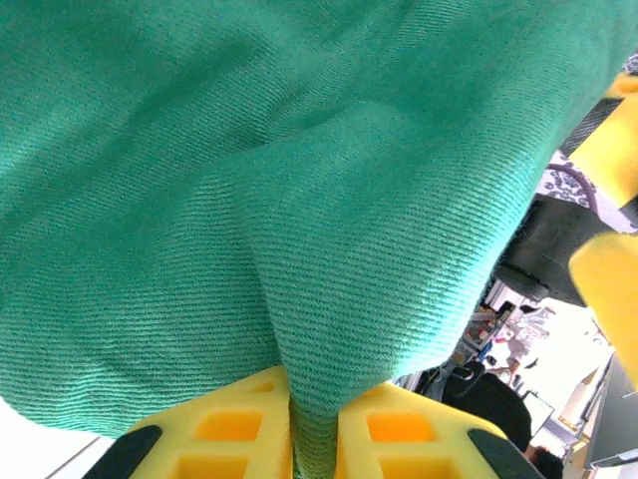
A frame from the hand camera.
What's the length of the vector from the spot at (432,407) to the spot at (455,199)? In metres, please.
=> 0.042 metres
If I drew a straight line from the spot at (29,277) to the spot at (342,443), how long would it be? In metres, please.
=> 0.095 metres
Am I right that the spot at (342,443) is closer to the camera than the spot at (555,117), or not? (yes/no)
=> yes
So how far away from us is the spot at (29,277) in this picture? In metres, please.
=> 0.105 metres
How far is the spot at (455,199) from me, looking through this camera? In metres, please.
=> 0.083 metres
